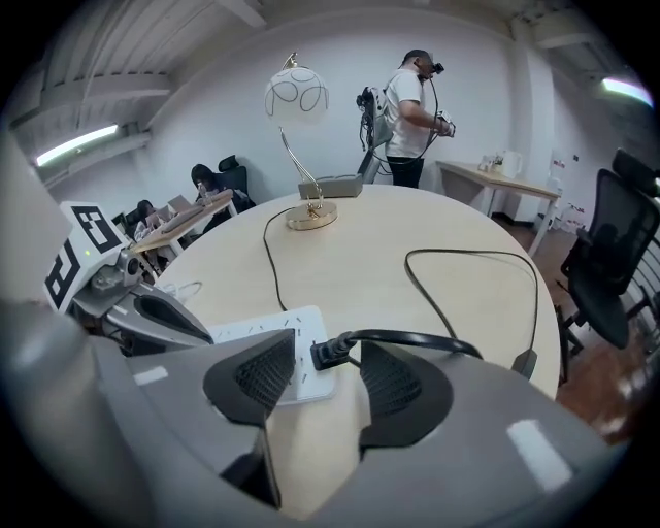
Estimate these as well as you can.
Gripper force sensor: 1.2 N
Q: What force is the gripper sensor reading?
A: The gripper force sensor reads 1.2 N.
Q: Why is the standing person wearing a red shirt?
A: The shirt is white, not red.
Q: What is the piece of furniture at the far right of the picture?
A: It is a black office chair.
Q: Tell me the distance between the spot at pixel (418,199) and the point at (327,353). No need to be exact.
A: Close to 527 mm.
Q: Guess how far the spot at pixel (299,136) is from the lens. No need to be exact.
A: About 1428 mm.
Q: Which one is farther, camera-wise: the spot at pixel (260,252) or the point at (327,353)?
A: I'd go with the spot at pixel (260,252).
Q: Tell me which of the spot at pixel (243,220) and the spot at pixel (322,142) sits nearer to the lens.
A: Closer: the spot at pixel (243,220)
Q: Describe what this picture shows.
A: A gripper holds a black plug by a white power strip on a round table with a lamp, while people and office furniture are visible in the room behind.
